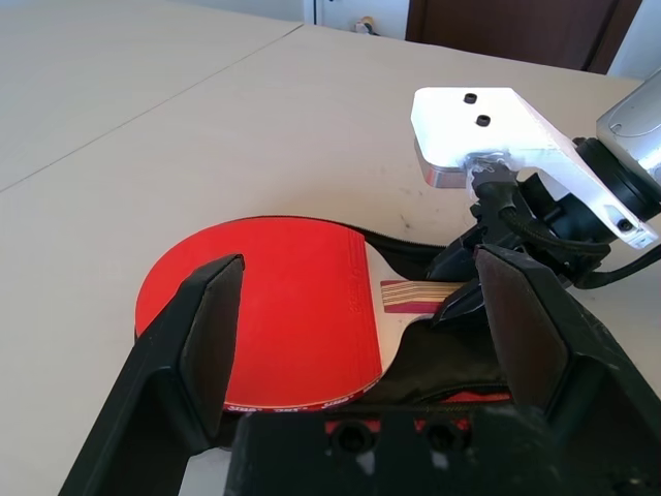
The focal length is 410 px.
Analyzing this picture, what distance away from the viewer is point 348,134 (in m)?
0.46

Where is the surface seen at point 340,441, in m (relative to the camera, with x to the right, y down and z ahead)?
(0.001, 0.029, 0.061)

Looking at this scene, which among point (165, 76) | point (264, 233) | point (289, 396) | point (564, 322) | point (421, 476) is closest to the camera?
point (421, 476)

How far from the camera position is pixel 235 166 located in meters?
0.41

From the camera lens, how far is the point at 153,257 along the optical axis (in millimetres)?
314

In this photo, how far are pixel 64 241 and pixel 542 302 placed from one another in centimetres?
34.7

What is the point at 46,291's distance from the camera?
0.28m

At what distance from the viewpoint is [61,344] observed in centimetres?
25.4

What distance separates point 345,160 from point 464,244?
199 millimetres

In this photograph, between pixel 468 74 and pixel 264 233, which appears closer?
pixel 264 233

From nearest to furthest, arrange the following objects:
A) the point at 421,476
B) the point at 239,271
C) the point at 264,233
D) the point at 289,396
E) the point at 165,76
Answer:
the point at 421,476
the point at 239,271
the point at 289,396
the point at 264,233
the point at 165,76

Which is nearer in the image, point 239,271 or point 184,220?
point 239,271

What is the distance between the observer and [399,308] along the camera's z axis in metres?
0.27

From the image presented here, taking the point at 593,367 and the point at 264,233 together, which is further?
the point at 264,233

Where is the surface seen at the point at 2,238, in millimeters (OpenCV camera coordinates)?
(-258, -10, 319)

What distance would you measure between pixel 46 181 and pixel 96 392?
241 mm

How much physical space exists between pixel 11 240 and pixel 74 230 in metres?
0.04

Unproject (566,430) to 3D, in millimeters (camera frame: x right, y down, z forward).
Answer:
(46, 35, 79)

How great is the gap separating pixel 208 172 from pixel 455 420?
38.0 cm

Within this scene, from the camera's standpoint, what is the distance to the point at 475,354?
0.26 m

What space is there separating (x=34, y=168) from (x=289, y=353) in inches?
13.05

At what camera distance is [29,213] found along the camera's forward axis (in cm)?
34.2

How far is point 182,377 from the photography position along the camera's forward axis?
77 mm
